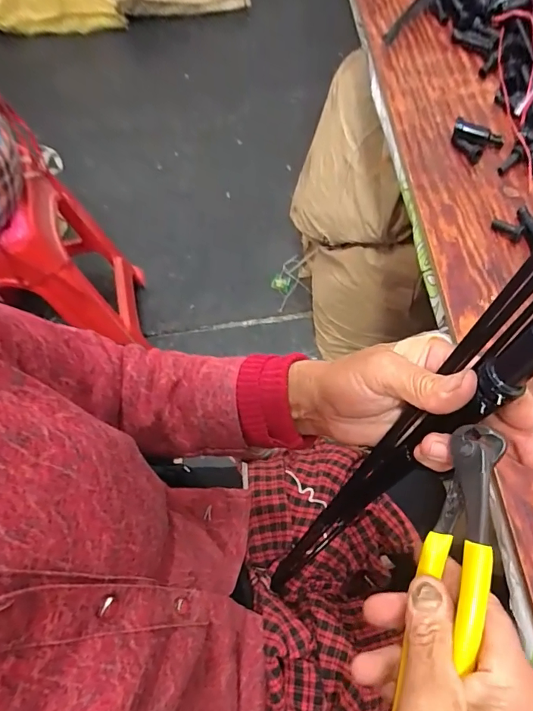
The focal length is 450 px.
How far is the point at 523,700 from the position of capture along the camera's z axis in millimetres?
143

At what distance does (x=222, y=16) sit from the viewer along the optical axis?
2.47 metres

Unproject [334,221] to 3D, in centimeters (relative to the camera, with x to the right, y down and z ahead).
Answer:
(17.3, -28.2, 109.9)

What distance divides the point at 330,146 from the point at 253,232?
677mm

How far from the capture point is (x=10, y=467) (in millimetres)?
217

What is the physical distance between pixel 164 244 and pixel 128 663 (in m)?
1.56

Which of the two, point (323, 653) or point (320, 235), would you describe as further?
point (320, 235)

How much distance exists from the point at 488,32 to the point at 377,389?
0.71 meters

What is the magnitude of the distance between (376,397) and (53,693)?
0.703ft

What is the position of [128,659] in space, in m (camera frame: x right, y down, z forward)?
(-0.071, 0.163, 0.220)

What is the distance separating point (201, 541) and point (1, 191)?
0.85 m

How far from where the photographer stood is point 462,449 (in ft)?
0.71

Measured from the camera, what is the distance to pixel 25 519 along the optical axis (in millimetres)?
209

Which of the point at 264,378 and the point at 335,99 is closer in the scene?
the point at 264,378

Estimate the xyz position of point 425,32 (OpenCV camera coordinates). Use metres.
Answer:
(0.250, -0.456, 0.743)

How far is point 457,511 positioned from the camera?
0.698 feet

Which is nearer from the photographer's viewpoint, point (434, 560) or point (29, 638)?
point (29, 638)

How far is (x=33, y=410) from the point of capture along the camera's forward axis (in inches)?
9.88

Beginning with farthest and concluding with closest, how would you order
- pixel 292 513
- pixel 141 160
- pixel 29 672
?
1. pixel 141 160
2. pixel 292 513
3. pixel 29 672

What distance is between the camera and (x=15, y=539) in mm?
200

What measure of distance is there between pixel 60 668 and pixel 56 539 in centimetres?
5.7

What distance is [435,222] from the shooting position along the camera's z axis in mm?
564

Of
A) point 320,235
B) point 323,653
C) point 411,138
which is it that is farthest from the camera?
point 320,235
